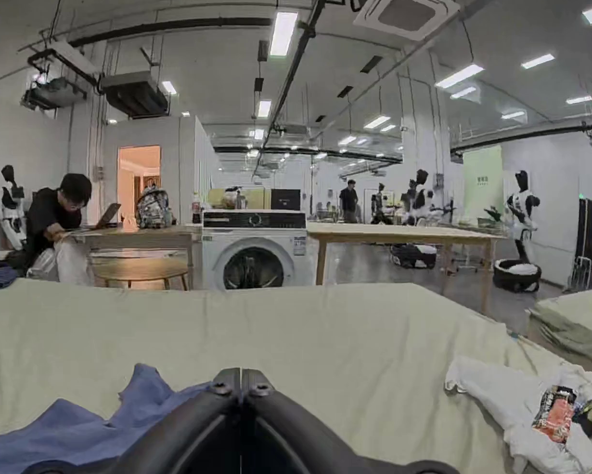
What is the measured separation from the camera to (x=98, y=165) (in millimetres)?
5262

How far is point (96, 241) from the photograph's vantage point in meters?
1.41

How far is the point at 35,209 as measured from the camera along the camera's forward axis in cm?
120.2

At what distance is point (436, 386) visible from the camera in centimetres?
42.8

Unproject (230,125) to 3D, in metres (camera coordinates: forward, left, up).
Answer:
(8.253, 2.007, 3.626)

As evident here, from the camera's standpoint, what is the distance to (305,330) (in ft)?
2.19

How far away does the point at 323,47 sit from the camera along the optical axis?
6.35 metres

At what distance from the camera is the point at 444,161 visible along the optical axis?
20.859 feet

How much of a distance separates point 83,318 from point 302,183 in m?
8.10

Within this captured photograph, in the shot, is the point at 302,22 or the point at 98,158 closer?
the point at 302,22

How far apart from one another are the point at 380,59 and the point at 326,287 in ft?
27.06

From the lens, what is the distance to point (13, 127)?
296.3cm

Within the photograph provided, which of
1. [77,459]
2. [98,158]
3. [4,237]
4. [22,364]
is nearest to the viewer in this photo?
[77,459]

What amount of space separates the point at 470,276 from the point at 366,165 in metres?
5.30

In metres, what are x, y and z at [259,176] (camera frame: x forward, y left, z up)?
(8.295, 1.099, 1.874)

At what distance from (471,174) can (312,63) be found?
5.43 m

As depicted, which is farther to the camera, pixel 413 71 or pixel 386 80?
pixel 386 80

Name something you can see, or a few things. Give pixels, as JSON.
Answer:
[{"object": "white garment", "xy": [519, 413]}]
